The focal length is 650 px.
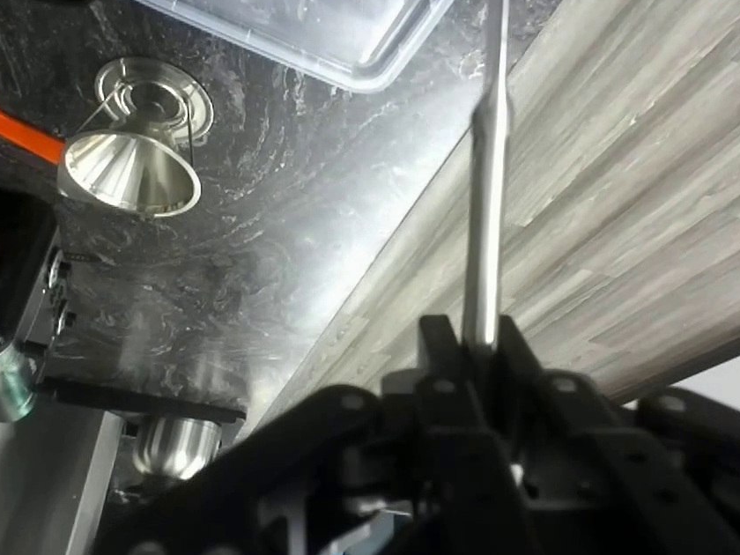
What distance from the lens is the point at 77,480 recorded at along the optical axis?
119.7 centimetres

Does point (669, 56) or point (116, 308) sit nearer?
point (116, 308)

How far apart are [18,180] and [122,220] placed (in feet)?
0.361

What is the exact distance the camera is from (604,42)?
152.3 cm

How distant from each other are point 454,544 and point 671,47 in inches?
66.77

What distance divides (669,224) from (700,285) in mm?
467

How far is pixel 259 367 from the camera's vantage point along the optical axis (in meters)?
1.097

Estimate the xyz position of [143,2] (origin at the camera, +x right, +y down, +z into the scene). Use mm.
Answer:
(-159, -193, 451)

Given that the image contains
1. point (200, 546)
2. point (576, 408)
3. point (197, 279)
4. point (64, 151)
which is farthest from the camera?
point (197, 279)

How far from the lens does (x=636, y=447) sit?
10.1 centimetres

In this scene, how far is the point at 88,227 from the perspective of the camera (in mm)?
743

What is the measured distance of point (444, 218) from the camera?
2.213 metres

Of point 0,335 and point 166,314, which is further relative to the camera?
point 166,314

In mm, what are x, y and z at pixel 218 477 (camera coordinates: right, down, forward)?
(-23, 30, 97)

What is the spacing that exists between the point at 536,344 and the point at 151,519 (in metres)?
3.072

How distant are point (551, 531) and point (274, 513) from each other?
0.130 ft

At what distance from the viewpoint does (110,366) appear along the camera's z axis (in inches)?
45.42

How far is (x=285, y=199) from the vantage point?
667 mm

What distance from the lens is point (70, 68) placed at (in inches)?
20.95

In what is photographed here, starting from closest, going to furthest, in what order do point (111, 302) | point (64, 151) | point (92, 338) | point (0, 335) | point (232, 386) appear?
point (64, 151) < point (0, 335) < point (111, 302) < point (92, 338) < point (232, 386)

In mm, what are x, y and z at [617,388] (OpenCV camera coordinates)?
(1307, 585, 3448)

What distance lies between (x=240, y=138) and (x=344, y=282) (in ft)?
0.886

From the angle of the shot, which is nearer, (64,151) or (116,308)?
(64,151)
